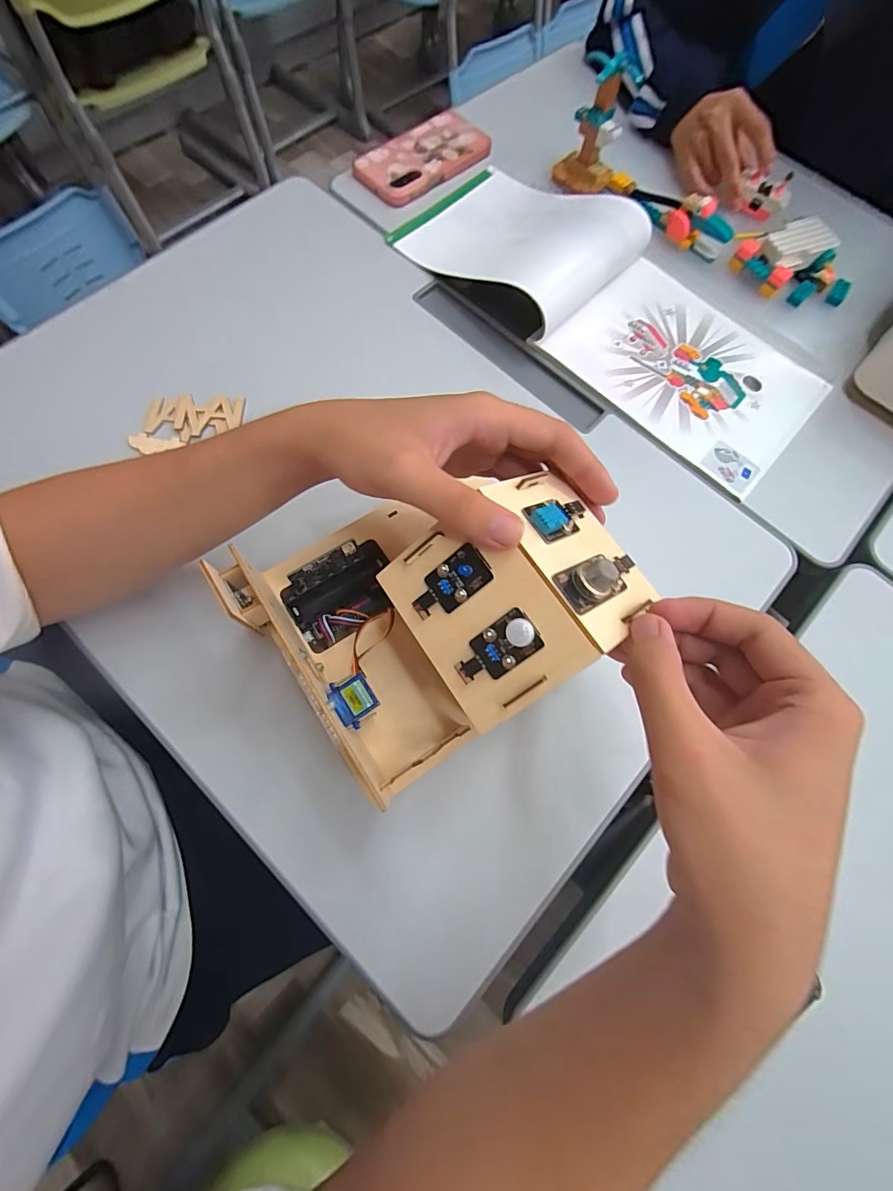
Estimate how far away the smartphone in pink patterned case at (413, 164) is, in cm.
53.0
